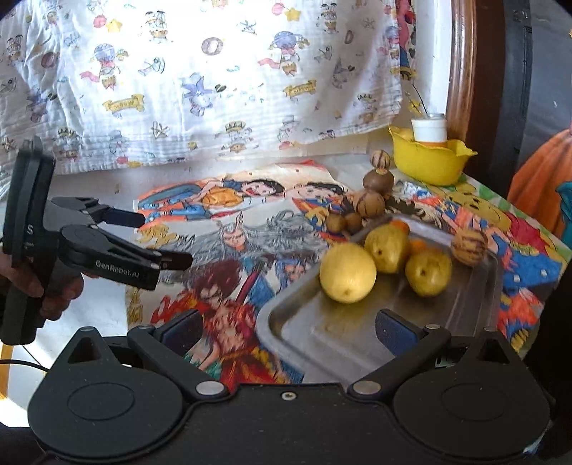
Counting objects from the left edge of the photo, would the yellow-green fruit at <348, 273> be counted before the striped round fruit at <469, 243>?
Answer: yes
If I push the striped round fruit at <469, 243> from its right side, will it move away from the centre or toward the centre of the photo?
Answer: toward the centre
